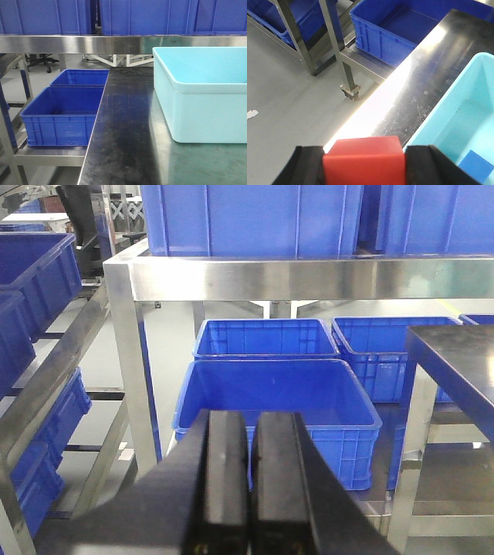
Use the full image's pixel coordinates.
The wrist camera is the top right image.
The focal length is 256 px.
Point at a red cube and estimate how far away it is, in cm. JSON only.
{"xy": [361, 177], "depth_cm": 10.3}
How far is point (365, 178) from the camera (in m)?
0.103
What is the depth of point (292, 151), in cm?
125.2
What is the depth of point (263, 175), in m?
1.199
